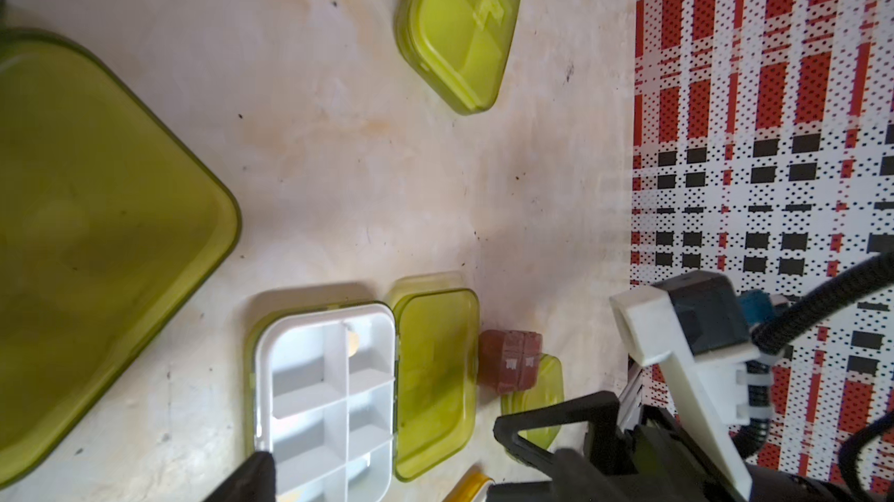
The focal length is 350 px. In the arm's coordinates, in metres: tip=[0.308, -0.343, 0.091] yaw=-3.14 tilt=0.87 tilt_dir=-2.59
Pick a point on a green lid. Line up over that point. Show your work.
Green lid: pixel (436, 317)
Where the gripper would land: (296, 397)
Gap right in the picture ≈ 0.089 m
Gap up in the picture ≈ 0.017 m
Picture right, in the arm's axes = (cos(yaw), sin(yaw)) = (cos(-3.14), sin(-3.14)) = (-1.000, -0.002)
Picture up, in the arm's axes = (-sin(yaw), cos(yaw)) = (0.002, -1.000)
Move = gap right × picture right + gap up × picture up = 0.089 × (-1.000, -0.002) + 0.017 × (0.002, -1.000) = (-0.089, -0.017) m
Target = tip + move = (0.308, -0.343) + (-0.089, -0.017) = (0.219, -0.360) m
Length of the move = √((-0.089)² + (-0.017)²) = 0.091 m
Lined up before moving (within 0.02 m)? 0.091 ≥ 0.02, so no
